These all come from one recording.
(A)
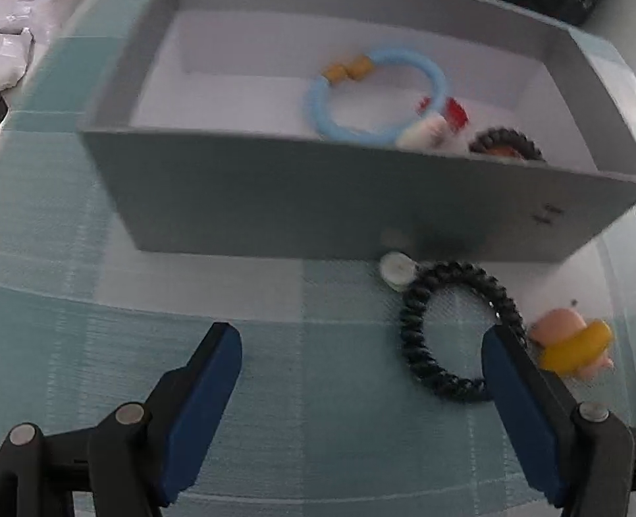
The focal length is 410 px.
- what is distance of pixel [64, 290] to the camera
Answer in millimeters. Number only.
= 127
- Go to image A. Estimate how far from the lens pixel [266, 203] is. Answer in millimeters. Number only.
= 112
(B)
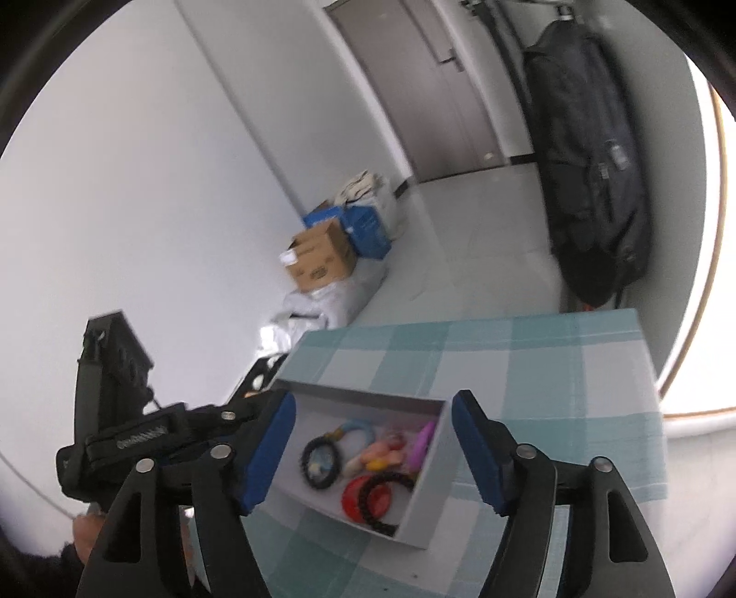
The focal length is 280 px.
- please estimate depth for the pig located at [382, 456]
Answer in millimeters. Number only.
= 207
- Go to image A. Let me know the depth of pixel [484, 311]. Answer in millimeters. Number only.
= 146
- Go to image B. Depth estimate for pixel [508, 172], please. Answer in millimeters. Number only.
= 1776
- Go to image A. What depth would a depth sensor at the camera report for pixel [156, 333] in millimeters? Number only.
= 127
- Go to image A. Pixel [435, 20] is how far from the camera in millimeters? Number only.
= 151
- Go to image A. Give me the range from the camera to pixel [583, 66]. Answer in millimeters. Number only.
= 138
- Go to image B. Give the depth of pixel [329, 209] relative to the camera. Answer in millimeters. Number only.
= 1274
